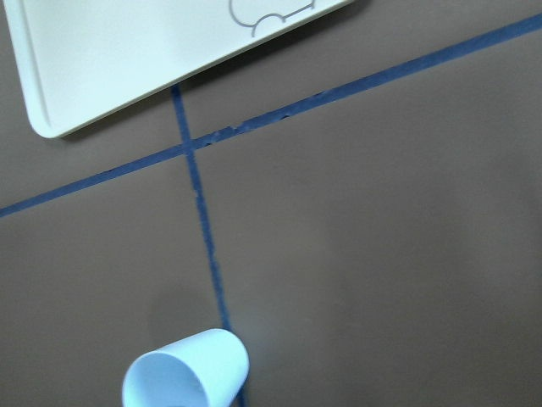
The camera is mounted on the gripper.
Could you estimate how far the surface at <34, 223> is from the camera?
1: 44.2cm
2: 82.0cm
1: 44.2cm
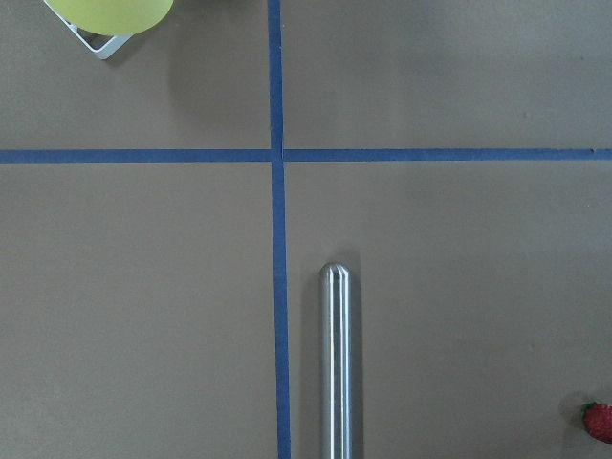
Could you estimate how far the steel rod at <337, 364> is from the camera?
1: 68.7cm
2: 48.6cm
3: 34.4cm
3: 34.4cm
